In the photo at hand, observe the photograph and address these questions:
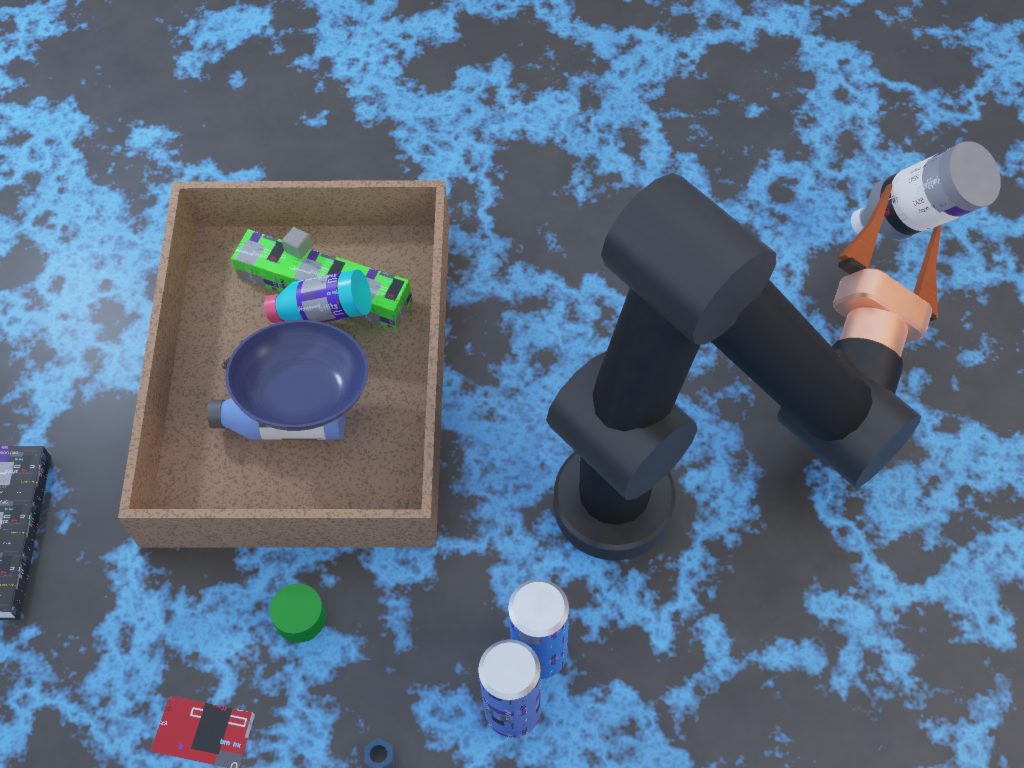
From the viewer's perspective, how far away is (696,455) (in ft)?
4.606

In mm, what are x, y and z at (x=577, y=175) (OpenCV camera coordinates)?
(76, -242, 1581)

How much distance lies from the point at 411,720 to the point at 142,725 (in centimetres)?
25.4

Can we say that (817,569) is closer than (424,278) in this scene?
Yes

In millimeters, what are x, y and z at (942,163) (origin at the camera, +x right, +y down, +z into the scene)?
(423, -217, 1337)

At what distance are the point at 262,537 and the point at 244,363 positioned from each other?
0.583 feet

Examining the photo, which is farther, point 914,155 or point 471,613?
point 914,155

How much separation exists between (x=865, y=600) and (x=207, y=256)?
31.55 inches

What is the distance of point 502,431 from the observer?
1.423 metres

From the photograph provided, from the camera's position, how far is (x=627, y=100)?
1633 mm

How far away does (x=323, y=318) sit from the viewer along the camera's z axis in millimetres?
1429

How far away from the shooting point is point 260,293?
1.509 metres

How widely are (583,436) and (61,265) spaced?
0.691 metres

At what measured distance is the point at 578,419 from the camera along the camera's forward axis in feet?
3.912

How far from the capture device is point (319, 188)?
1.489 meters

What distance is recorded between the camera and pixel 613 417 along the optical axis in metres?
1.166

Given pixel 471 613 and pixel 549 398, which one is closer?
pixel 471 613
